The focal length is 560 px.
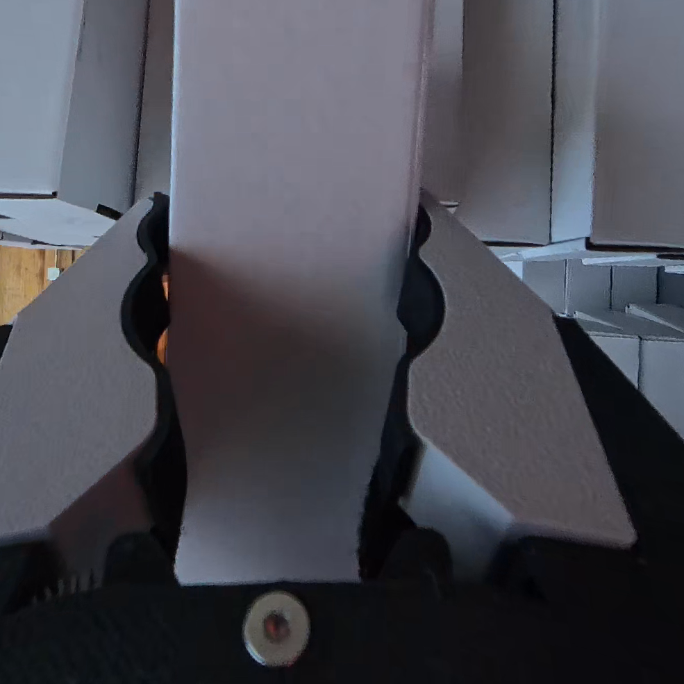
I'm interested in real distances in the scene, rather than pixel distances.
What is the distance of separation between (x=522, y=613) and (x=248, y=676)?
25 mm

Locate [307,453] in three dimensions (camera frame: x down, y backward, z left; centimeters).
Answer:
(2.3, -13.0, 0.9)

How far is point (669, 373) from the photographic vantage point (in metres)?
0.561

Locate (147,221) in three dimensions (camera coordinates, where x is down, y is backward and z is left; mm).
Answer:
(-26, -112, 41)

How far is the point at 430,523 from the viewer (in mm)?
78

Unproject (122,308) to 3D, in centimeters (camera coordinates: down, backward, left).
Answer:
(-0.6, -9.1, 3.7)

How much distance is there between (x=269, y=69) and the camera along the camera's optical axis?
98mm

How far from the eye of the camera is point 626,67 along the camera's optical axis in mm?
237

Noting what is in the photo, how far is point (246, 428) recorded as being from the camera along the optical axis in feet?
0.413

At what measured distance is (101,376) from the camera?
8.0 centimetres

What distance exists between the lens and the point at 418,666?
0.055m

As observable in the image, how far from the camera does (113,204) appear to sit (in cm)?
24.7

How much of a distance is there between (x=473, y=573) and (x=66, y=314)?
0.070 m

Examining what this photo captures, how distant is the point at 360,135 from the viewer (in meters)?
0.105
